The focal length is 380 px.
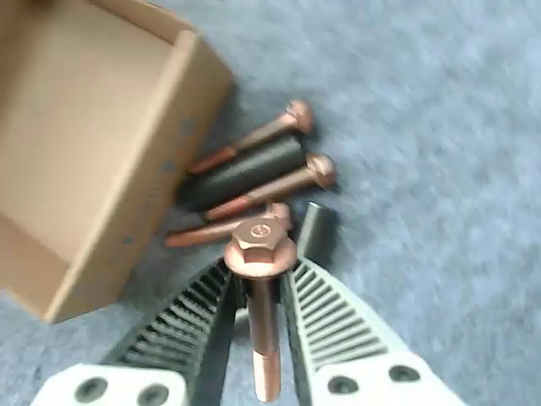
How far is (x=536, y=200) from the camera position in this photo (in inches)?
7.09

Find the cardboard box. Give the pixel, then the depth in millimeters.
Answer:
[126, 181], 170 millimeters

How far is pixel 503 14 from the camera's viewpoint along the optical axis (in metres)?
0.184

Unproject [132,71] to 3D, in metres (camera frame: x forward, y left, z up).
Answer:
(0.227, 0.082, 0.078)

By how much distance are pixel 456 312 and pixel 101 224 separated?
0.173 metres

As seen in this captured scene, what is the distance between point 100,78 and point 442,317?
0.233 meters

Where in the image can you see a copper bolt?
(259,253)

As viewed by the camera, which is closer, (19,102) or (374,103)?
(374,103)

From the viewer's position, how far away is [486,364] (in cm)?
18.2

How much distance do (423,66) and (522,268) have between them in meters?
0.109

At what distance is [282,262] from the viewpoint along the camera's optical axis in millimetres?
118

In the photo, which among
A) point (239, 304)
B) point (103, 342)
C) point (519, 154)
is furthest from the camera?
point (103, 342)

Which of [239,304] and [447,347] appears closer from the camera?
[239,304]

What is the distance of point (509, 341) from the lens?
18.1 cm

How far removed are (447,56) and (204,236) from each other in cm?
15.4

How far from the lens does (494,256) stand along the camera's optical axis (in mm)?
183

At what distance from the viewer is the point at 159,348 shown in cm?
8.6

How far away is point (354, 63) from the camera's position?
0.653ft

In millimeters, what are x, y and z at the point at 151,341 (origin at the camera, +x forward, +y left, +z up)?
(88, 27, -32)
